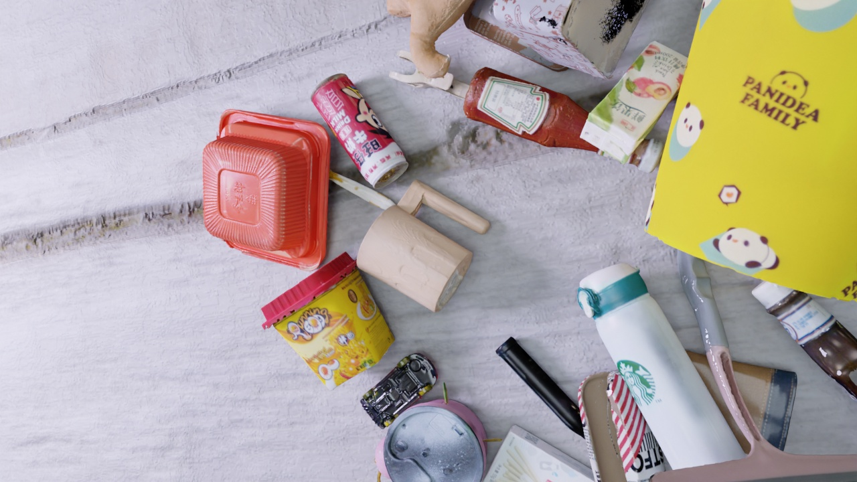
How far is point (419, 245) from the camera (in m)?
0.65
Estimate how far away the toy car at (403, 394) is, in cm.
73.0
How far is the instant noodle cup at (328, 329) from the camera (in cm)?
71.8
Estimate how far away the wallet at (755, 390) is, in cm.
61.3
